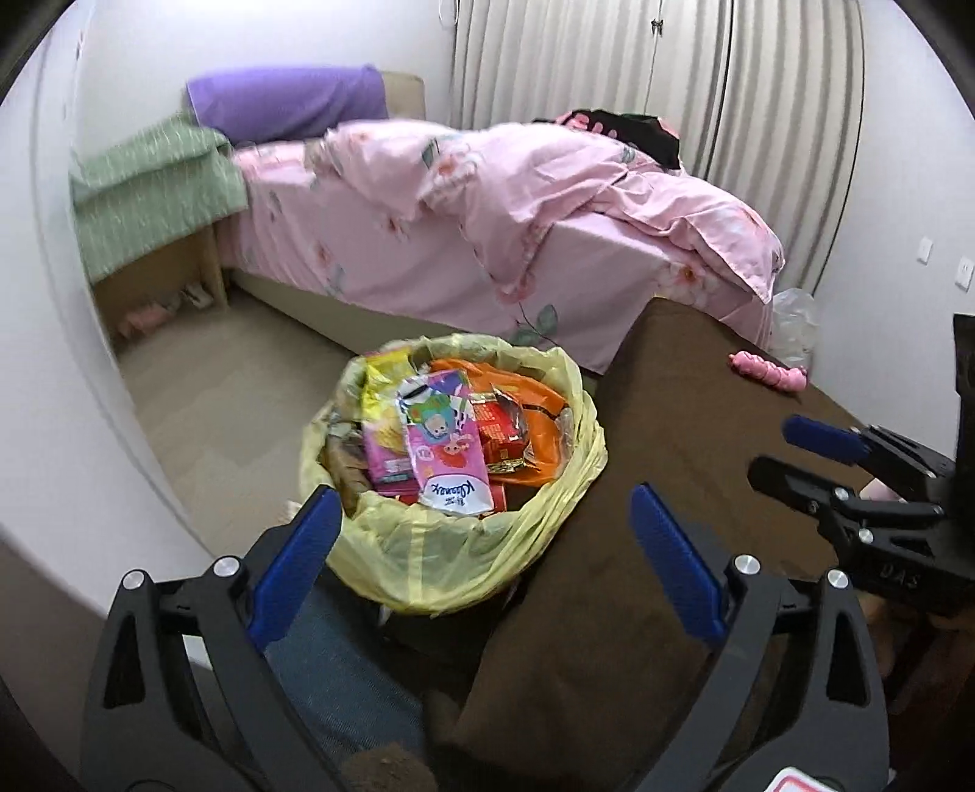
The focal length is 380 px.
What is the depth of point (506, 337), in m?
0.754
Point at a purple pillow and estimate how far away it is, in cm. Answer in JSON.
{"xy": [287, 101], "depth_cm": 118.9}
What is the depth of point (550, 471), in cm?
28.7
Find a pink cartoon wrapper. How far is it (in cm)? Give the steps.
Pixel: (442, 448)
Endpoints: (408, 453), (479, 437)
Size in the image = √((479 - 408)² + (453 - 437)²) = 73 px
Real size ≈ 5.3 cm
Depth = focal length · real size / size in the image = 380 · 5.3 / 73 = 27.6 cm
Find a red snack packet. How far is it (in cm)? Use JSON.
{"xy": [503, 433], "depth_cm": 28.6}
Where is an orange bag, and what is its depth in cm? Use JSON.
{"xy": [537, 403], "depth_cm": 32.8}
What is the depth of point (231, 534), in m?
0.653
